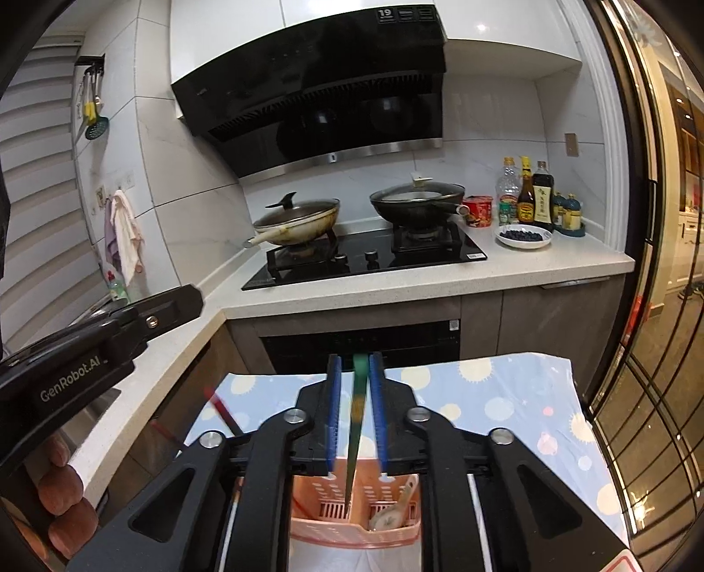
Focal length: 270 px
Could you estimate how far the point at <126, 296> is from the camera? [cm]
77.8cm
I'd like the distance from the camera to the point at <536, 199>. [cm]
78.2cm
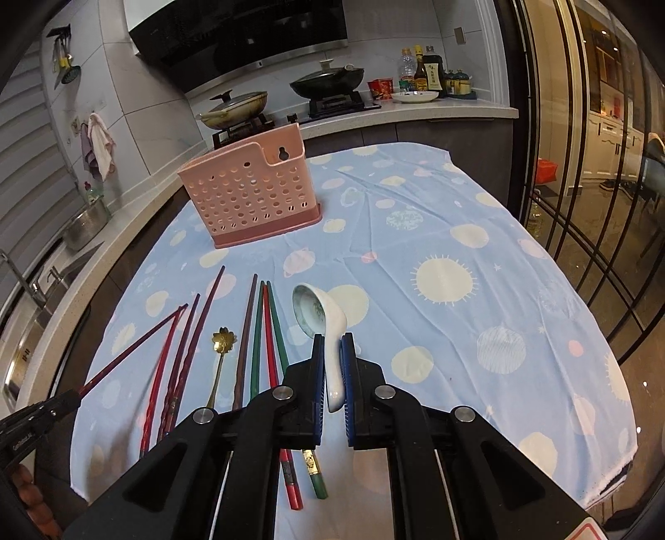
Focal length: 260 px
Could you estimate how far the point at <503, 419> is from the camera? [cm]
13.8cm
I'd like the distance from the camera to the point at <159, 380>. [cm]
22.8cm
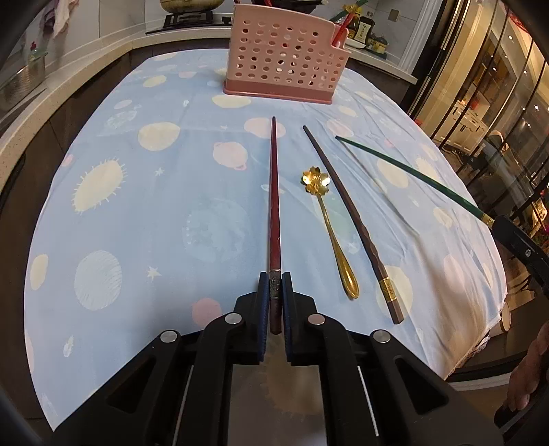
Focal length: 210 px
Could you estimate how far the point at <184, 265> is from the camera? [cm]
13.1cm
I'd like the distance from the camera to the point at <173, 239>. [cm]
13.9cm
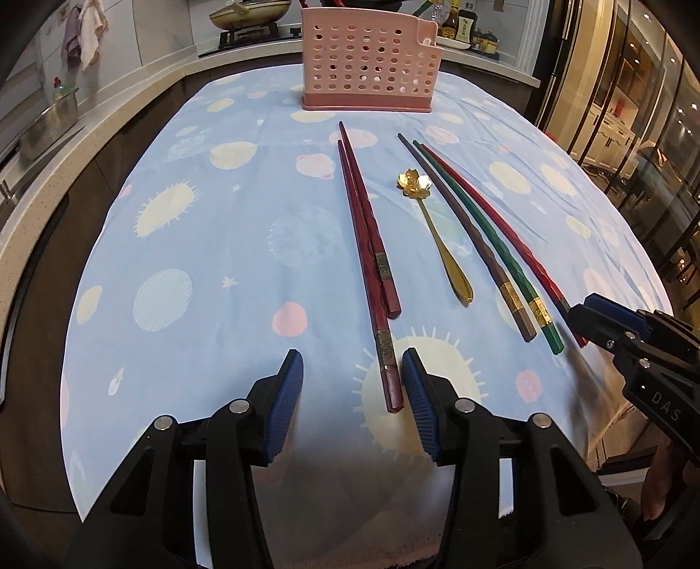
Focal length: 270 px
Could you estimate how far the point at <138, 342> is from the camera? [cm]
12.2cm
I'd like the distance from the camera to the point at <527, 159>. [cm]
27.4cm
